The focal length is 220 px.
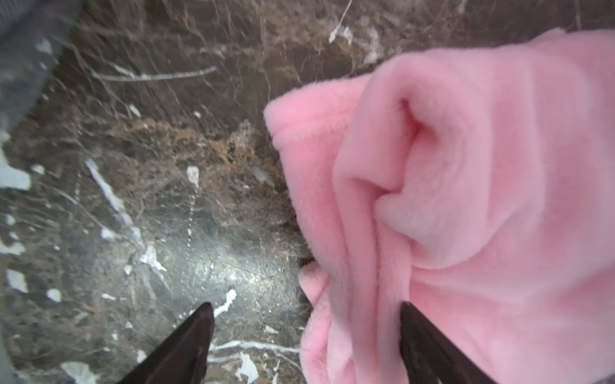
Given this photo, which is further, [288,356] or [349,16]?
[288,356]

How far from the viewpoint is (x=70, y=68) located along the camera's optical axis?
0.385 feet

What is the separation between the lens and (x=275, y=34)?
0.13m

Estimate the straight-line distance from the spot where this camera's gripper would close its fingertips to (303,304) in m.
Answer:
0.06

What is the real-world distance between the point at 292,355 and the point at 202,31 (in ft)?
0.68

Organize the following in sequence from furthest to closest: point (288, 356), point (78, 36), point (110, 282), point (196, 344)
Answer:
point (288, 356)
point (110, 282)
point (78, 36)
point (196, 344)

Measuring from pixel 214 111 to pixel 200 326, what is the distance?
0.344 ft

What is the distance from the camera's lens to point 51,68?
0.382 ft

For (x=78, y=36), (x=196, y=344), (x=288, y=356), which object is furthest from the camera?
(x=288, y=356)

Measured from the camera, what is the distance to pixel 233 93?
12.9 cm

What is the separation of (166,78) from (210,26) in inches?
1.47

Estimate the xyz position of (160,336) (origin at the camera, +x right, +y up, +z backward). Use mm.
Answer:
(-97, -90, -145)

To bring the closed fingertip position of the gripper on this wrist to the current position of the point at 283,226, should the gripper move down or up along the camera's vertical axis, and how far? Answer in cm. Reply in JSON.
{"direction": "up", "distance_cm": 3.0}

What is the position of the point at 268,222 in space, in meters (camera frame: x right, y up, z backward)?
(-0.024, -0.019, -0.142)

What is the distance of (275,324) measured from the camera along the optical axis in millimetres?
153

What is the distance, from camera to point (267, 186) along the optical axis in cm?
13.9

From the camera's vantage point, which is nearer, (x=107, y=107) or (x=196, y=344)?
(x=196, y=344)

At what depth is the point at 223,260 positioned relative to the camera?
5.60 inches

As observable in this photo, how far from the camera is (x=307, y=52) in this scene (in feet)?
0.43

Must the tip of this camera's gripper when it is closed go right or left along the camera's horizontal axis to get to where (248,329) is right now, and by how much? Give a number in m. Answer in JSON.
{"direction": "left", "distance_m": 0.040}

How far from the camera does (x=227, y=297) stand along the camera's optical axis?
0.479 ft

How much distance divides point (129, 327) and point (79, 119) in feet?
0.41

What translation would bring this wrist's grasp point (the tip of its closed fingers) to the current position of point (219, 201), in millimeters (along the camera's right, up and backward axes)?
(-55, 46, -41)

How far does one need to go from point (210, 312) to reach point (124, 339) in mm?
103

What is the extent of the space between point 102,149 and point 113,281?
7.7 cm

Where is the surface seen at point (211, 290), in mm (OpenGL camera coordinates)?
(-63, -61, -144)

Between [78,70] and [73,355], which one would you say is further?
[73,355]
